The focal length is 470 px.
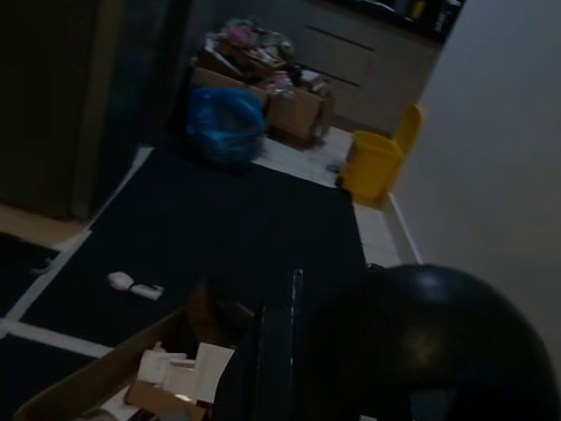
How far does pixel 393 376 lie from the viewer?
131 millimetres

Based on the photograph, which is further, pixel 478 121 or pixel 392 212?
pixel 392 212

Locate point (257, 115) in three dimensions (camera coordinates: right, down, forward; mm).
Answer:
(-91, -372, 1813)

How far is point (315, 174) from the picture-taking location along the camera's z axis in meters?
2.09

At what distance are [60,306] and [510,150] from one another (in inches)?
46.40

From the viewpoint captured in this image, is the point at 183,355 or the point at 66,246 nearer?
the point at 183,355

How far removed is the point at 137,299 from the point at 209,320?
329mm

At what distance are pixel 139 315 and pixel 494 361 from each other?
1.04 meters

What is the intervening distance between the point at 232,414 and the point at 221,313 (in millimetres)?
818

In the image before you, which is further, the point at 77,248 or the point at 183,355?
the point at 77,248

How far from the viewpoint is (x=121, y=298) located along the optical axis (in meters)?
1.11

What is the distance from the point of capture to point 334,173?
217.5 cm

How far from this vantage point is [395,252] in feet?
5.61

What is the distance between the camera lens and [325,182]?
2051 mm

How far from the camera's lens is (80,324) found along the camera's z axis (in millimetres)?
1011

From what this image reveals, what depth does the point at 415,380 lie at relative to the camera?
0.13m

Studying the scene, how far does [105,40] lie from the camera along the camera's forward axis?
41.08 inches

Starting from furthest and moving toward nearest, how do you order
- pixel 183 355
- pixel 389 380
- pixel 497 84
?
pixel 497 84 → pixel 183 355 → pixel 389 380

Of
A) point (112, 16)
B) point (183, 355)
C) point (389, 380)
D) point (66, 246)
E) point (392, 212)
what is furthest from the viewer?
point (392, 212)

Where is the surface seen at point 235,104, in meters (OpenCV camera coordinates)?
(-0.175, -0.414, 1.800)

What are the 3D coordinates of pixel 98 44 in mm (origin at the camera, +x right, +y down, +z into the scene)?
(-413, -377, 1045)

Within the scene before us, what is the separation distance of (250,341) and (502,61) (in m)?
1.55

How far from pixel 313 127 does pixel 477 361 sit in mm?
2215
